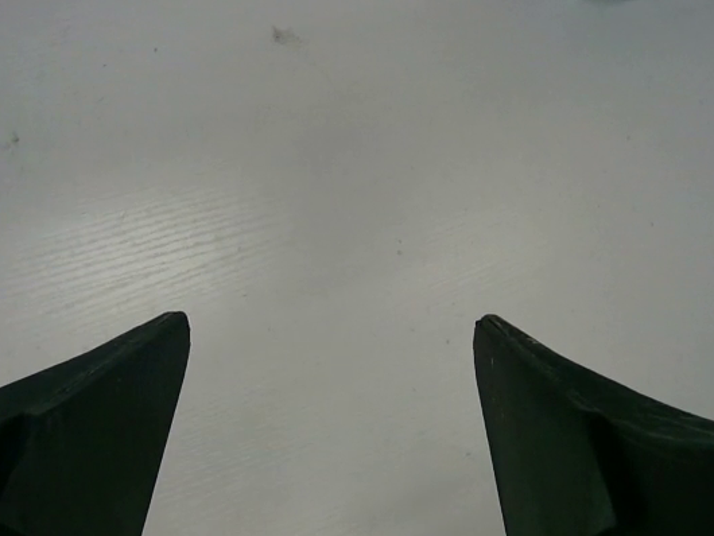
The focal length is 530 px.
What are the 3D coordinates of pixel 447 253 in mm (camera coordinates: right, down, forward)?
(62, -10, 364)

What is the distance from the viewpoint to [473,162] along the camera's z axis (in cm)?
37.9

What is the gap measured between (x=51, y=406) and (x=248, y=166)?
0.288 m

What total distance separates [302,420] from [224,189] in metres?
0.159

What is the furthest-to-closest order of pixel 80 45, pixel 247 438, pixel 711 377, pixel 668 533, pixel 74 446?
1. pixel 711 377
2. pixel 80 45
3. pixel 247 438
4. pixel 74 446
5. pixel 668 533

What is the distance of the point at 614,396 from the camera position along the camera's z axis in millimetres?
88

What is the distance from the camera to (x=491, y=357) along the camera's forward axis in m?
0.130

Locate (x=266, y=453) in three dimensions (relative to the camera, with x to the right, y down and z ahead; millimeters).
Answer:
(-56, 114, 323)

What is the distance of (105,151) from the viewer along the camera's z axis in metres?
0.340

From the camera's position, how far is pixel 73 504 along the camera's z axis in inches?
3.46

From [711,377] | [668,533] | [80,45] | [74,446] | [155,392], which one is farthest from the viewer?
[711,377]

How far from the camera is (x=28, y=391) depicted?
0.286 feet

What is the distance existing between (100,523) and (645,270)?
39.0 centimetres

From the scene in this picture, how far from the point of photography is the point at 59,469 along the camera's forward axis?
8.3cm

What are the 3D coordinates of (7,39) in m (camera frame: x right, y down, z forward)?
(-0.235, -0.154, 0.344)

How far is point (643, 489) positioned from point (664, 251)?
0.381 metres

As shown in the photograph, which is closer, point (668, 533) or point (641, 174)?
point (668, 533)

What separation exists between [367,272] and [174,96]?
7.01 inches

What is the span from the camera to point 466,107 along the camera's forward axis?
387mm

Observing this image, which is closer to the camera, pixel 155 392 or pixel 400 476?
pixel 155 392

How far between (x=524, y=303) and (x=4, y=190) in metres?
0.350

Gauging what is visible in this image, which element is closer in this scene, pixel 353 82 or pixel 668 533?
pixel 668 533

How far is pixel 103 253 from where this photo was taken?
12.94 inches
